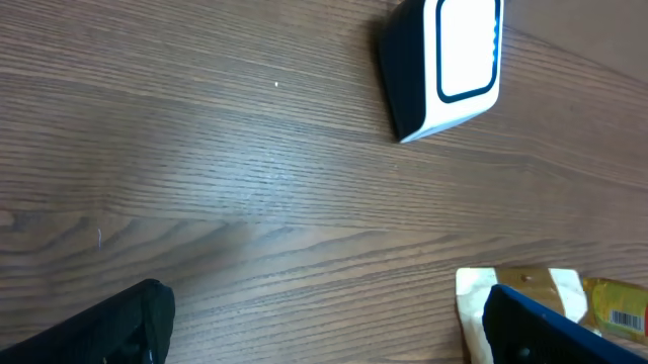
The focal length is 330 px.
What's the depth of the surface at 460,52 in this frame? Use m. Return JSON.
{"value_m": 0.263}
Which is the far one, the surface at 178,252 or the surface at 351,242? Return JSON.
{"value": "surface at 351,242"}
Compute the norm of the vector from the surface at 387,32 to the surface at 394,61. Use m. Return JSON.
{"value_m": 0.026}
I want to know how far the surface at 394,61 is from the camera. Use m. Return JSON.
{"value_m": 0.290}
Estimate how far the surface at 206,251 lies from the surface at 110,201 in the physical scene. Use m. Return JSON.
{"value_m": 0.075}
